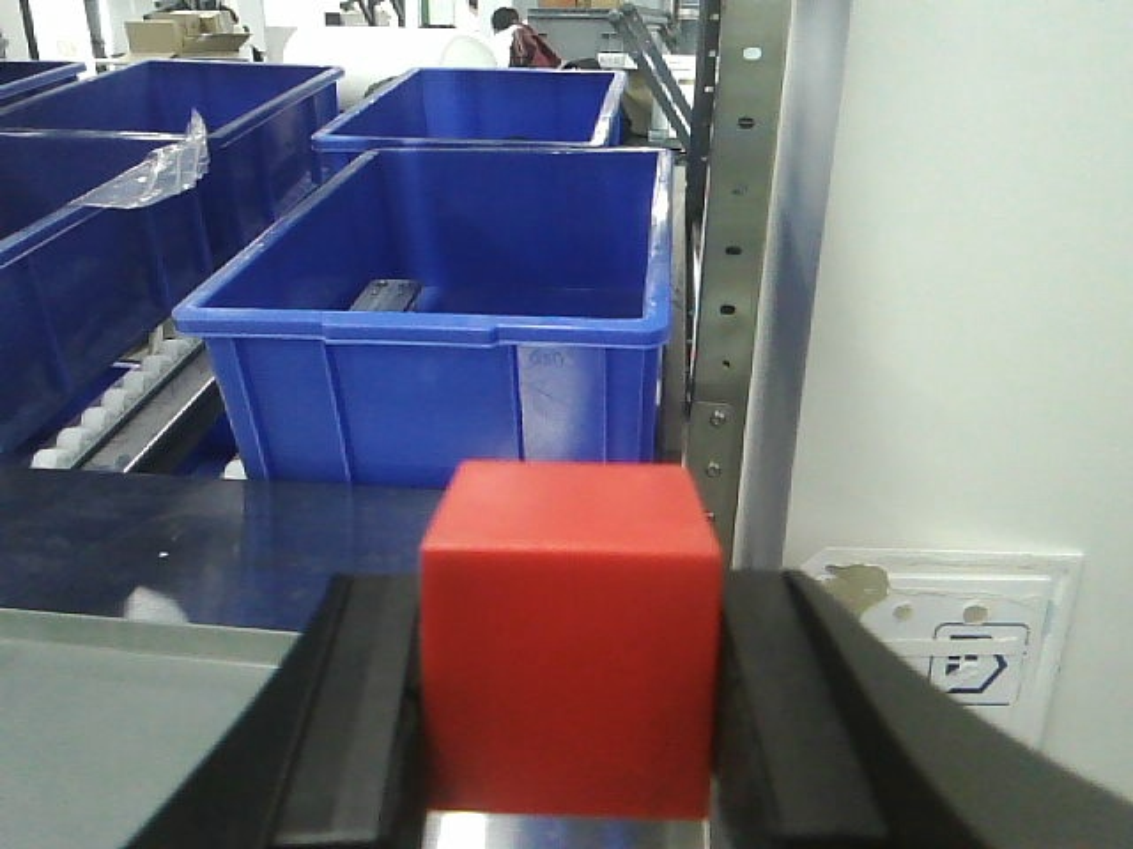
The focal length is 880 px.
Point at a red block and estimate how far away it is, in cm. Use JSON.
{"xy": [572, 575], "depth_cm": 9.0}
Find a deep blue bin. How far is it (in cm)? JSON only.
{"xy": [434, 107], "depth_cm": 140.5}
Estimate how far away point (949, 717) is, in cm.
7.8
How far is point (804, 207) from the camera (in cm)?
82.1
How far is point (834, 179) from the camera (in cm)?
75.3
